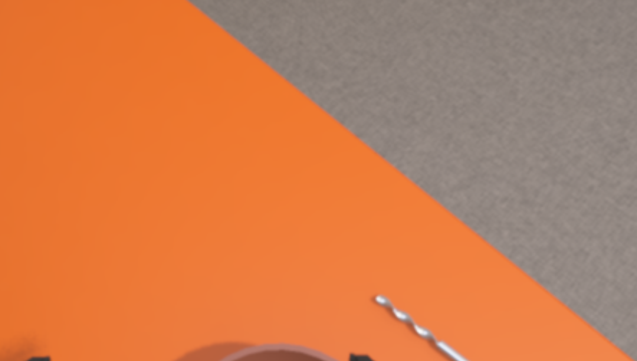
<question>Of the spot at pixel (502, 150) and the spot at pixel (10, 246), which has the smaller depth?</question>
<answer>The spot at pixel (10, 246) is nearer.</answer>
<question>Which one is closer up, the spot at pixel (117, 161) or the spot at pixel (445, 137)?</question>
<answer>The spot at pixel (117, 161) is the nearer one.</answer>
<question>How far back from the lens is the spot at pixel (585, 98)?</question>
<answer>About 1156 mm from the camera.</answer>
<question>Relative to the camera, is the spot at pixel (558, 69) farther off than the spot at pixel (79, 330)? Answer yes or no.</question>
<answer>yes</answer>
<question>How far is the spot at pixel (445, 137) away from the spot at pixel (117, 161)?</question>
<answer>Somewhere around 820 mm.</answer>
